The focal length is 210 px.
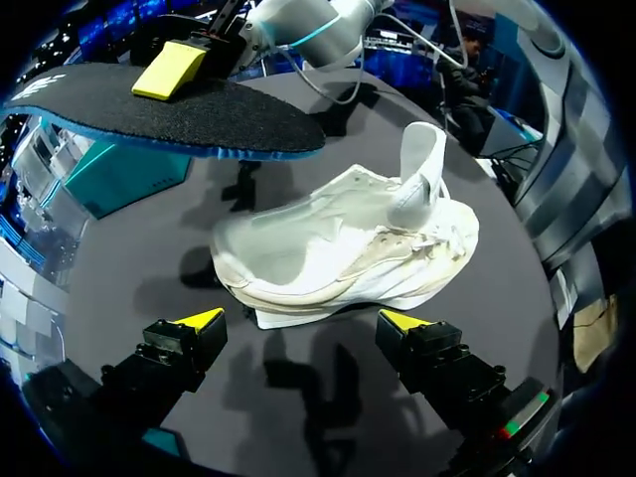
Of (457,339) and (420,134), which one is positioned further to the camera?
(420,134)

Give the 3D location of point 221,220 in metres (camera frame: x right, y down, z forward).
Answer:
(-0.129, -0.025, 0.280)

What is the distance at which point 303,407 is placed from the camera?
157 millimetres

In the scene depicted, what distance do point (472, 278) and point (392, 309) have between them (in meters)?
0.13

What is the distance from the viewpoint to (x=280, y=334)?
0.654 feet

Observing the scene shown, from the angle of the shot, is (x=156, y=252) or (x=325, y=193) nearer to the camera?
(x=325, y=193)

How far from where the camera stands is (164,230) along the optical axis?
10.93 inches

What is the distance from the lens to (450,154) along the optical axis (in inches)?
13.53

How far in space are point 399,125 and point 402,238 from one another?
0.39m

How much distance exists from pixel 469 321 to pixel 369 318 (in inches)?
5.22

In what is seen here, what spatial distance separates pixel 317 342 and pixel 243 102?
20.8 cm

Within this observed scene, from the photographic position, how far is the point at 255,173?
0.33 m

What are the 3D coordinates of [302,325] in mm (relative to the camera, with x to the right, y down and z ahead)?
(-9, 90, 204)

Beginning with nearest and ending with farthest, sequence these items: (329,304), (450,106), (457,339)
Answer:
1. (457,339)
2. (329,304)
3. (450,106)

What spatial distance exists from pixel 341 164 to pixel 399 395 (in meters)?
0.33

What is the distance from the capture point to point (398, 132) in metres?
0.38

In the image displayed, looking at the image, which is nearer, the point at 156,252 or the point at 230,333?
the point at 230,333

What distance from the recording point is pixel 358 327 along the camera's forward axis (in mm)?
200

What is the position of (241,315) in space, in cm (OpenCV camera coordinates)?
(-7.6, 8.5, 21.1)

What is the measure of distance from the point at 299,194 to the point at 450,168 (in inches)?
11.42

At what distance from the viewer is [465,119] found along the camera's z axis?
3.161 feet

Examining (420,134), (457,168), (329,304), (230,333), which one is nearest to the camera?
(420,134)

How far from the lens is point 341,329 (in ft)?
0.66
